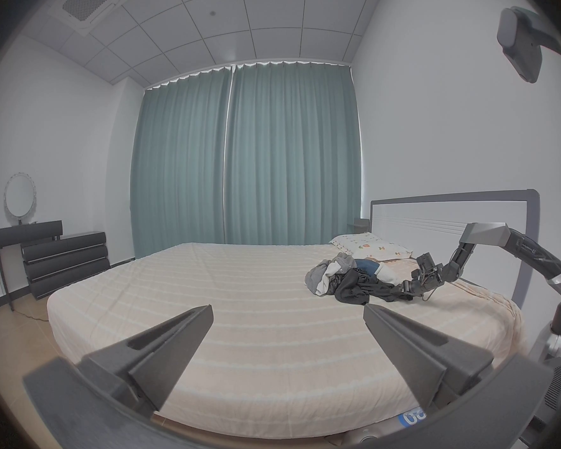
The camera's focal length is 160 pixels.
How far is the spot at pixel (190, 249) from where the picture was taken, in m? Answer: ~1.395 meters
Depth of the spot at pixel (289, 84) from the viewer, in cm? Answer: ~180.4 centimeters
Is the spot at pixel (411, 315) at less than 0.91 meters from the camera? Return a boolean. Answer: true
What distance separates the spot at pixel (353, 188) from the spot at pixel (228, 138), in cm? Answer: ~168.9 centimeters
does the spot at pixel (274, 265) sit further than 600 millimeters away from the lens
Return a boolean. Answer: true
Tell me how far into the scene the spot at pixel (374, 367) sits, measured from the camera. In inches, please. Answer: ~10.4 inches
